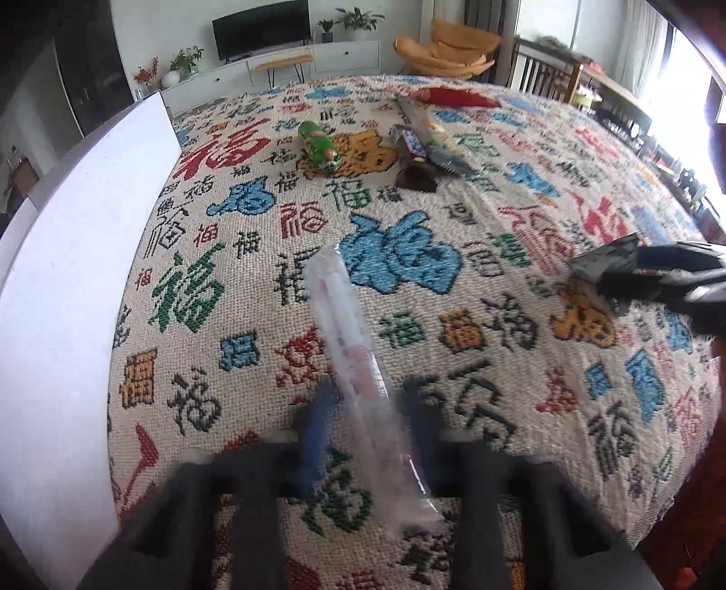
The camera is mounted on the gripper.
1. Can you tell me whether pixel x=482, y=365 or pixel x=578, y=162 is closer to the camera?
pixel x=482, y=365
2. Tell me: pixel x=439, y=440 or pixel x=443, y=216, which is nearer the camera?
pixel x=439, y=440
3. From where this photo was taken, how far away is pixel x=384, y=532? (in mm)
91 mm
4. Is pixel x=461, y=405 or pixel x=218, y=302 the nearer one?
pixel x=461, y=405
5. Tell me the distance between pixel x=578, y=162 and pixel x=482, y=365. (in mm)
341 mm
